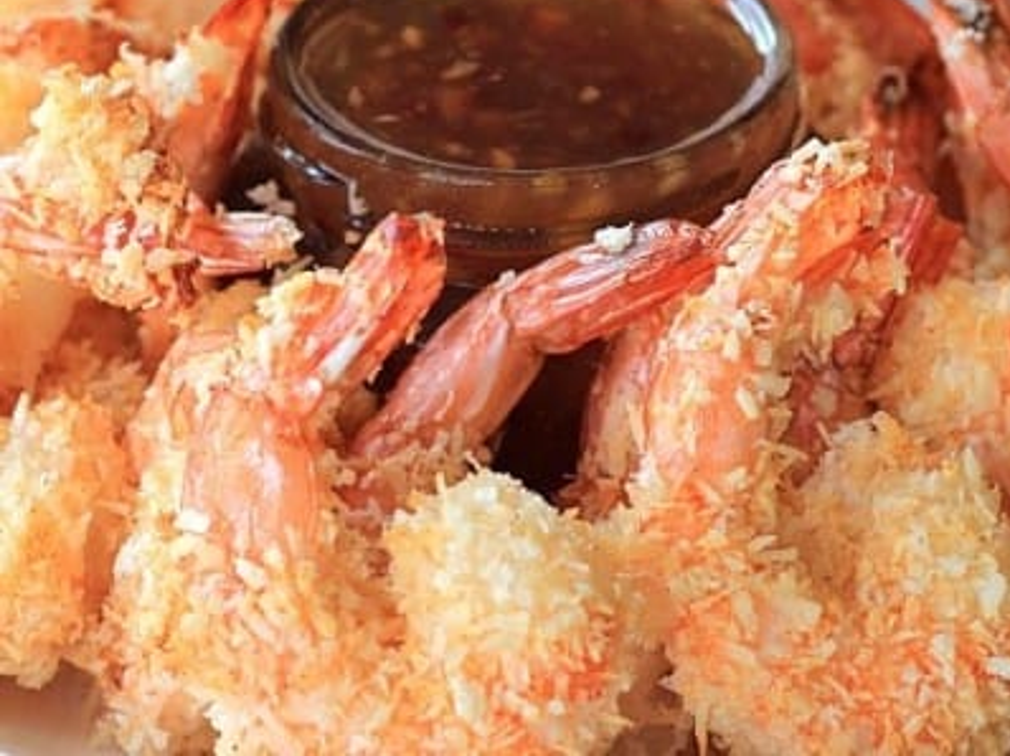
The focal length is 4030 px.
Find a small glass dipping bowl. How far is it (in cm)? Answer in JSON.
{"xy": [526, 95], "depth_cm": 50.5}
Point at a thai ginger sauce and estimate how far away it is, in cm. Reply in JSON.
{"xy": [531, 64], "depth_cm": 51.1}
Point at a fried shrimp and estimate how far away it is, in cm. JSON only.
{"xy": [262, 523], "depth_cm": 43.5}
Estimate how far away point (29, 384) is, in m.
0.476
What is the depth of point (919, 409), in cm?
47.3
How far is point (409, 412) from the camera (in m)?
0.456
